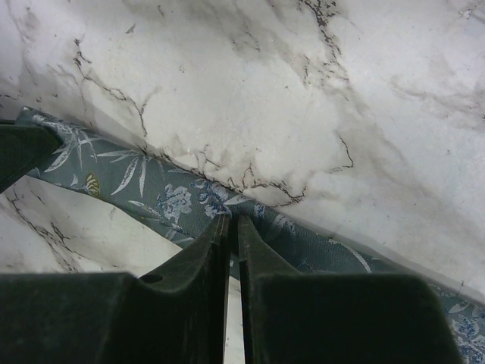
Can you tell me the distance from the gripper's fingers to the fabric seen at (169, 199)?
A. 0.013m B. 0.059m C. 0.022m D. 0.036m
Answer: D
